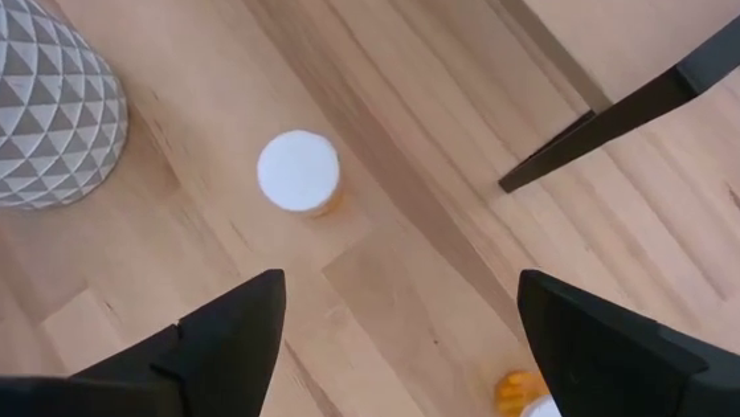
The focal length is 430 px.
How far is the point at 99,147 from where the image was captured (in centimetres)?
27.7

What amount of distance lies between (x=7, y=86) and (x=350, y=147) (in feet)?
0.624

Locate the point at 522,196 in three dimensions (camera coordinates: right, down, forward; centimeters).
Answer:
(10.5, -0.8, 30.0)

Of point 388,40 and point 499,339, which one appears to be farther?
point 388,40

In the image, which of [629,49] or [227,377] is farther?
[629,49]

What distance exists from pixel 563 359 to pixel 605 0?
0.137 m

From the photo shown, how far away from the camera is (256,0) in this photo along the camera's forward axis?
0.320 metres

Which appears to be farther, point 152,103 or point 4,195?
point 152,103

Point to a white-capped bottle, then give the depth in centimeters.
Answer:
[298,171], 23.5 centimeters

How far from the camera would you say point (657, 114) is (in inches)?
5.37

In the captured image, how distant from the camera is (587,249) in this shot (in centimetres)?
29.4

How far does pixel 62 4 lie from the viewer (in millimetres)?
321

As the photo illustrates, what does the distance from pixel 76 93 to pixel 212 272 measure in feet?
0.445

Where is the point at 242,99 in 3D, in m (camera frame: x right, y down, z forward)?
(-0.092, -0.078, 0.311)

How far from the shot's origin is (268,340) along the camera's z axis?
92mm

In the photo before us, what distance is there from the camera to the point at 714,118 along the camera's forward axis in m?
0.304

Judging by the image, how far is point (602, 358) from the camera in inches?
2.98

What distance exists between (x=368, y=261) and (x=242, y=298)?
0.212m
